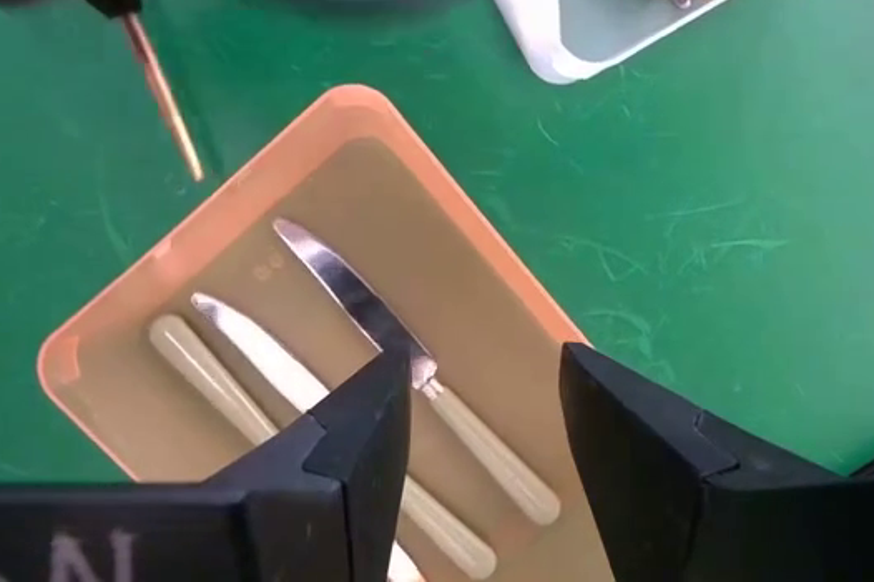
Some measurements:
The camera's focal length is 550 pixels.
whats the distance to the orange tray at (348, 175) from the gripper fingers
About 0.205m.
